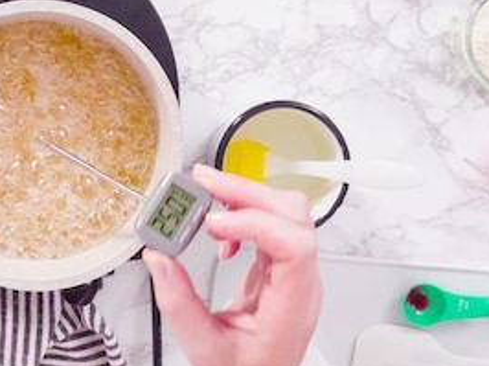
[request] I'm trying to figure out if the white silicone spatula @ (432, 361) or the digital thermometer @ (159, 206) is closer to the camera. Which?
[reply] The digital thermometer
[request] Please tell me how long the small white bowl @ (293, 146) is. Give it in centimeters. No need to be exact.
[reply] ~8 centimeters
